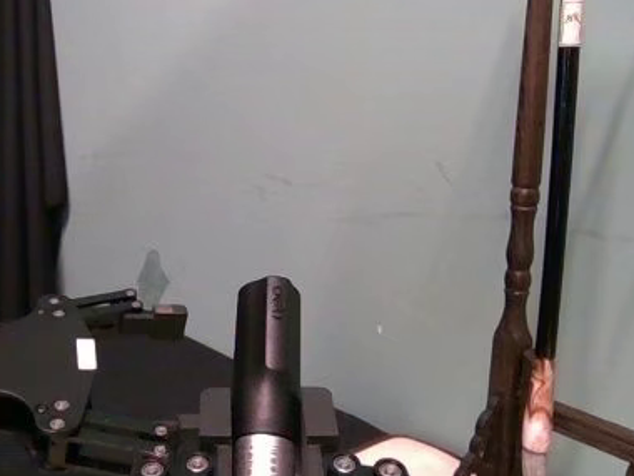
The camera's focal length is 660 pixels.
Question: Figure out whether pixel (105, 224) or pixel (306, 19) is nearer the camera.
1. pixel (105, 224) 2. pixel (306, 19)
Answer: 2

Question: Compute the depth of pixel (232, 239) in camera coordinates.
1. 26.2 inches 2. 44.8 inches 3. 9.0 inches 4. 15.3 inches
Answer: 1

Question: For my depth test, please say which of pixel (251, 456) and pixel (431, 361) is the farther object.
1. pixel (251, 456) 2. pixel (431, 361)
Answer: 2

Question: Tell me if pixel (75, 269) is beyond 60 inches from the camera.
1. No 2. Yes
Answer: 1

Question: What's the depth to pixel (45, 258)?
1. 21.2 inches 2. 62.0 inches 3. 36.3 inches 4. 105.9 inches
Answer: 3

